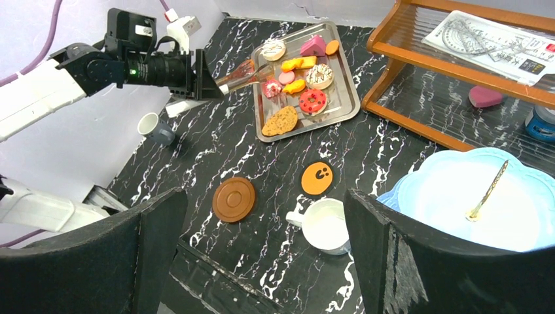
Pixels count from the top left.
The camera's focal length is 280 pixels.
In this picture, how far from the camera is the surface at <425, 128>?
~0.551 m.
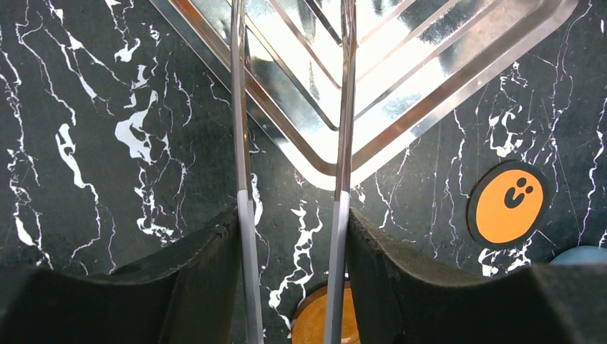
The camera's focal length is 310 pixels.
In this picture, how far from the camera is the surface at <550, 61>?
~0.254 m.
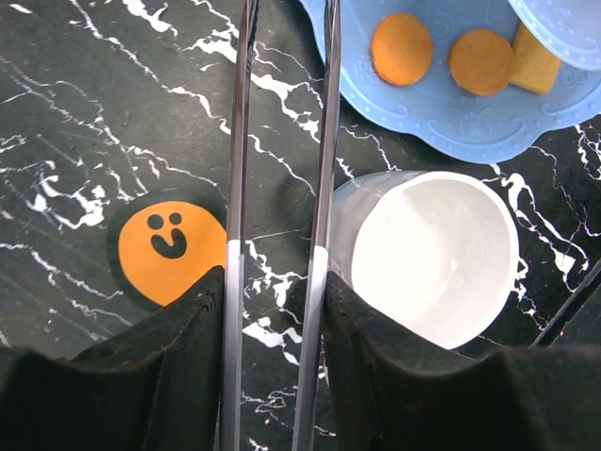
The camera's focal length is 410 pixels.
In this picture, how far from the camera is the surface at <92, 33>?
~0.227 m.
